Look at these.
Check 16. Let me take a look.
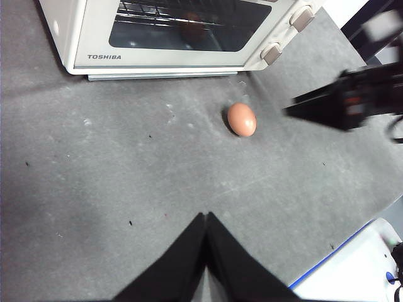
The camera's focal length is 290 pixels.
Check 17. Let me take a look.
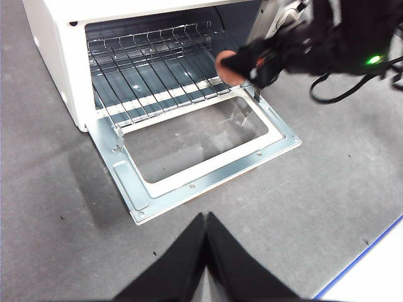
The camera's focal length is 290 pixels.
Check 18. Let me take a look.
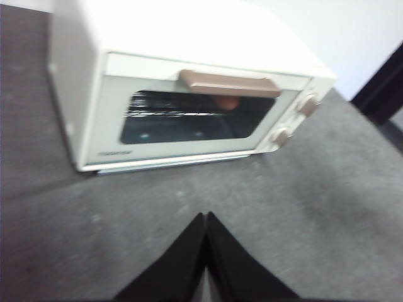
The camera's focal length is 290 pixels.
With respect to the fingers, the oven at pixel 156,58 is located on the left.
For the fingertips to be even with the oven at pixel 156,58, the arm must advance 17.4 cm.
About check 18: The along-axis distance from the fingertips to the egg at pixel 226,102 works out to 27.6 cm.
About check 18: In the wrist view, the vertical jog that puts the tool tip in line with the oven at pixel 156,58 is 5.8 cm up.
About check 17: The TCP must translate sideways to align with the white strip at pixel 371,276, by 23.5 cm right.
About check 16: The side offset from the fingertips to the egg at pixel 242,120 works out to 5.7 cm right.
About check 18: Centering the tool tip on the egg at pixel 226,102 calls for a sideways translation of 2.6 cm right.
